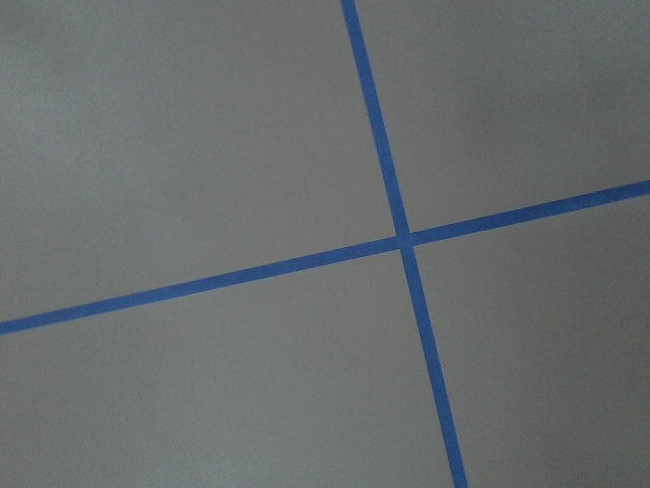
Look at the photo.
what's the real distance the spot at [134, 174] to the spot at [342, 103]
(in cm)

17.1

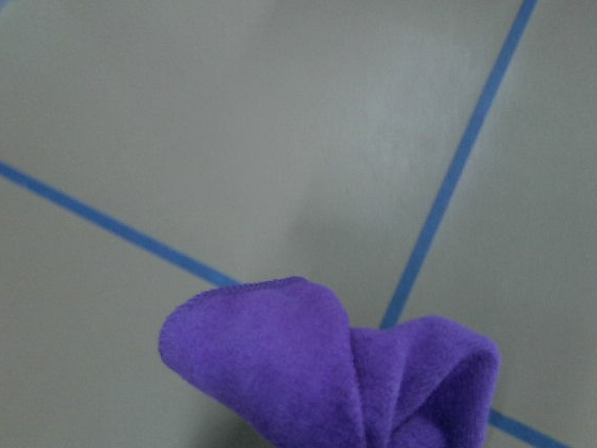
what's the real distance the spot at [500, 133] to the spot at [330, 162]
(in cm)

12.6

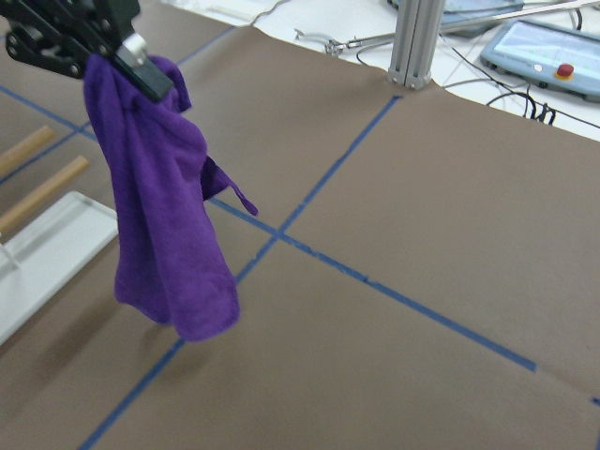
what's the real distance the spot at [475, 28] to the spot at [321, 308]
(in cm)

88.0

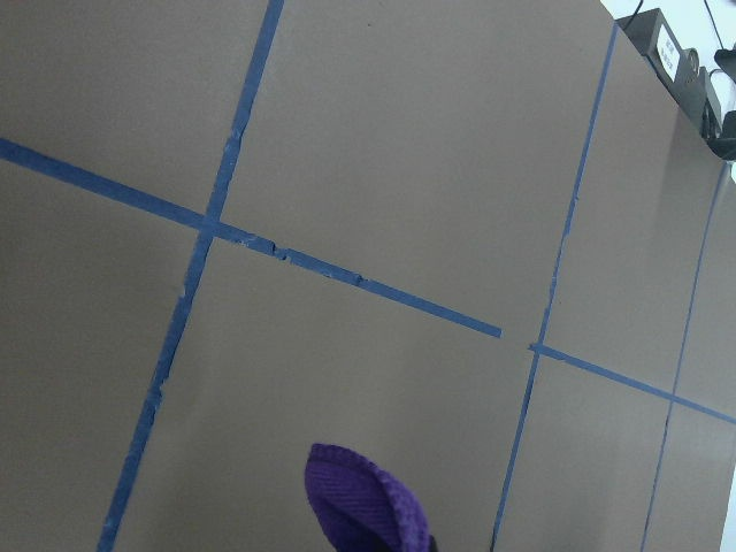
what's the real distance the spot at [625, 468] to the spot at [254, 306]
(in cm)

63.3

